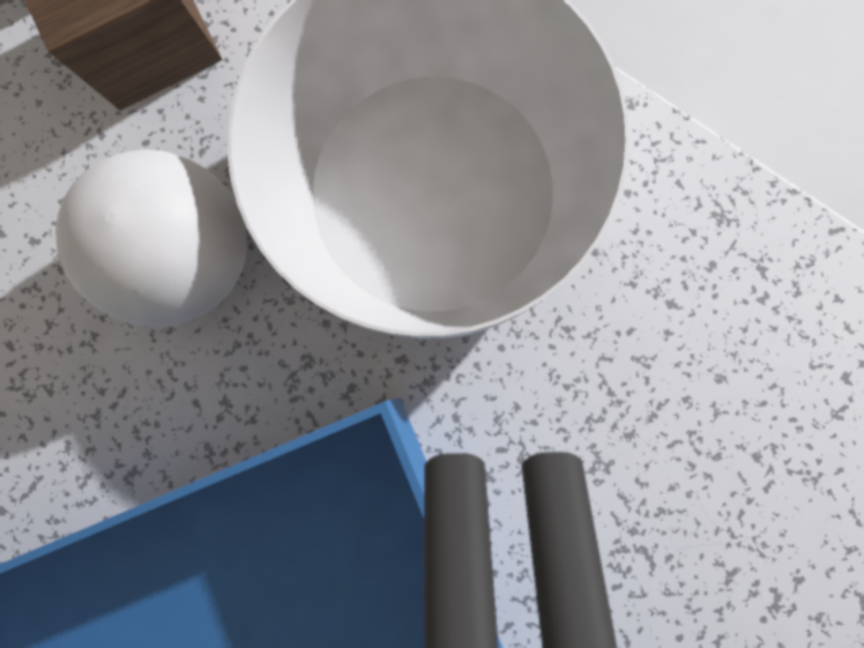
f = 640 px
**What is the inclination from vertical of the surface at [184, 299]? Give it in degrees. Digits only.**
23

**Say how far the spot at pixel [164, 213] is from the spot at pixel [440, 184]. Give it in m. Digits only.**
0.11

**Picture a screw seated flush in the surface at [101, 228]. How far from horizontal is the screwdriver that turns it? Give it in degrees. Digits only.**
81

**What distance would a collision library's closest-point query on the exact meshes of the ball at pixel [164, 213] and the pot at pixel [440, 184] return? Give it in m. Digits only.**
0.01

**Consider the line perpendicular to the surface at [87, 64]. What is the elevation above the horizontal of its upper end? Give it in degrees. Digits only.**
0

